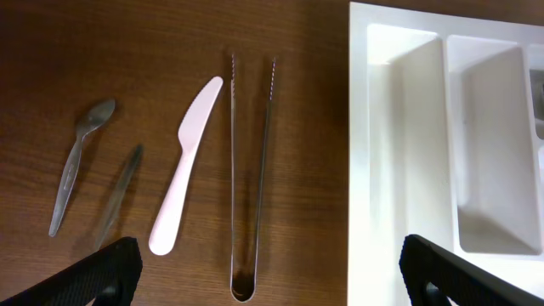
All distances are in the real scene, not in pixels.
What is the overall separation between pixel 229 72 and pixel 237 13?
69mm

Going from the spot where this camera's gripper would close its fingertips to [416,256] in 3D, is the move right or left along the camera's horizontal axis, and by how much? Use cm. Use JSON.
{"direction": "right", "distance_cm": 4.6}

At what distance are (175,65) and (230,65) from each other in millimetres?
54

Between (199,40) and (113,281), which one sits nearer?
(113,281)

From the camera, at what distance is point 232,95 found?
0.897 feet

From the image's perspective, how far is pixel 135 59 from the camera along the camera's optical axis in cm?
27.0

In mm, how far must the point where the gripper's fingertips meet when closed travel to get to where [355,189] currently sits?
141

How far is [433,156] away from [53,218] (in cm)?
34.0

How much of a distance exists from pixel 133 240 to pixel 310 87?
0.761ft

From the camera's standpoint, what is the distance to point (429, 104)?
25.9 centimetres

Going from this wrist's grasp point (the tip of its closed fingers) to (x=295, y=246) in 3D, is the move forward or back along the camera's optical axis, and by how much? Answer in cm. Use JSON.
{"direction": "forward", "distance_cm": 16.0}

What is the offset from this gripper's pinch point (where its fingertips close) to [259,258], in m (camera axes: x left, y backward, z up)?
(0.011, -0.155, -0.061)

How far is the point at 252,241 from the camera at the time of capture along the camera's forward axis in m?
0.252

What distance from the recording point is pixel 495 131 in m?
0.275

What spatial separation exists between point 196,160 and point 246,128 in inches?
2.21

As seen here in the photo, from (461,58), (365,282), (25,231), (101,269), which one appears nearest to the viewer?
(101,269)

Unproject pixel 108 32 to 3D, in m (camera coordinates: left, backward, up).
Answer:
(0.163, -0.272, 0.120)

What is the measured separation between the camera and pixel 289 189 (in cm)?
26.4

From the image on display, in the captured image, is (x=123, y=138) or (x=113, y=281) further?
(x=123, y=138)

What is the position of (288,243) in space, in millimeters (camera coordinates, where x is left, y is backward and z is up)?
(-15, -255, -83)

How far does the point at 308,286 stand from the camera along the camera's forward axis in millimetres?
250

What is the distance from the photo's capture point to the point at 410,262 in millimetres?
90

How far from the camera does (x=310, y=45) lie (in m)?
0.294

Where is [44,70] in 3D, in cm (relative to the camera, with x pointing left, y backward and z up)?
(21.6, -25.8, 7.9)

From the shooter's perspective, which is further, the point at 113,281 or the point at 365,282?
the point at 365,282

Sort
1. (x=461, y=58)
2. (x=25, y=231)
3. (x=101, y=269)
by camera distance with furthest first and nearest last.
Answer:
(x=461, y=58) > (x=25, y=231) > (x=101, y=269)

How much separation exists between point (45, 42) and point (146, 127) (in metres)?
0.129
